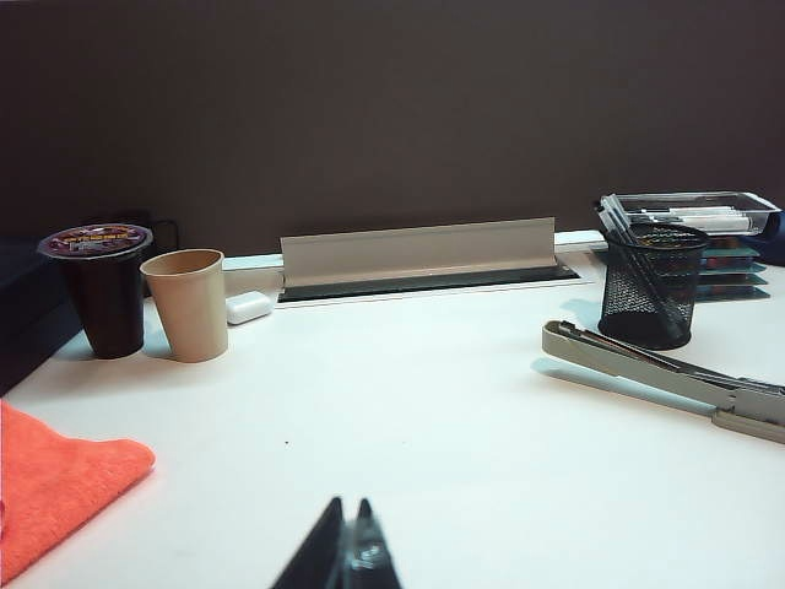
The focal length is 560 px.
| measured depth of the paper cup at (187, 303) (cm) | 50.1 |
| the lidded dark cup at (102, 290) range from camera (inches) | 19.8 |
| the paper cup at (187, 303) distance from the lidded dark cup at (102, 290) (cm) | 7.8 |
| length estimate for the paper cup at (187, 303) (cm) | 10.8 |
